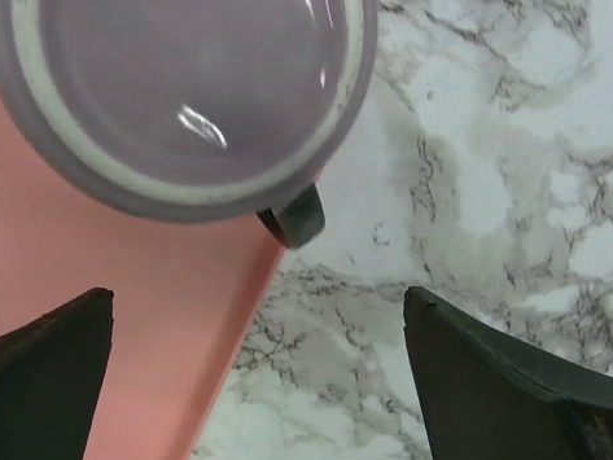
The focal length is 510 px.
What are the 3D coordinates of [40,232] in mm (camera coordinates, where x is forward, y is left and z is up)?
(181, 98, -1)

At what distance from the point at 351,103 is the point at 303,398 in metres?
0.176

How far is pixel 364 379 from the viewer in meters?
0.263

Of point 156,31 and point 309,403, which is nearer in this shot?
point 156,31

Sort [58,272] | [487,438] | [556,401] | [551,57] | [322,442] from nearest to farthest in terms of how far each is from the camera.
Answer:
[556,401], [487,438], [58,272], [551,57], [322,442]

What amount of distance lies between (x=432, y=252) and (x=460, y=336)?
0.502 feet

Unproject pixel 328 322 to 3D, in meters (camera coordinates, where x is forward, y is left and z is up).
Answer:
(0.243, -0.010, -0.044)

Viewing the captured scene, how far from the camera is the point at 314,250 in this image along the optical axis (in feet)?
0.749

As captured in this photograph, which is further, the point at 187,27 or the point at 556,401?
the point at 187,27

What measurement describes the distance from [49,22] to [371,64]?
0.068 metres

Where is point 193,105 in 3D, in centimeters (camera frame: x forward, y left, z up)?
(10.5, 2.4, 2.6)

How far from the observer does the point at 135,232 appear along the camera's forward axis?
7.62 inches

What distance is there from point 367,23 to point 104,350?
0.108 meters

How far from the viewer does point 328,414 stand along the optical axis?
262 mm

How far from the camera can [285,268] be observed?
226mm

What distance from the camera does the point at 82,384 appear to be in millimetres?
120

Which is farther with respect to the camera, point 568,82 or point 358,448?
point 358,448

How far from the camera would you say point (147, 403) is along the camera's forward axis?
217 mm

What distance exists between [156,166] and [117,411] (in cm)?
15.1

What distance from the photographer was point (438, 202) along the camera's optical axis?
24.5 cm

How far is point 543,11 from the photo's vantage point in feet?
0.763

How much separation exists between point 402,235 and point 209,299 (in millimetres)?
95

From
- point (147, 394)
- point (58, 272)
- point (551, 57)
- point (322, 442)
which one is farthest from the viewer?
point (322, 442)
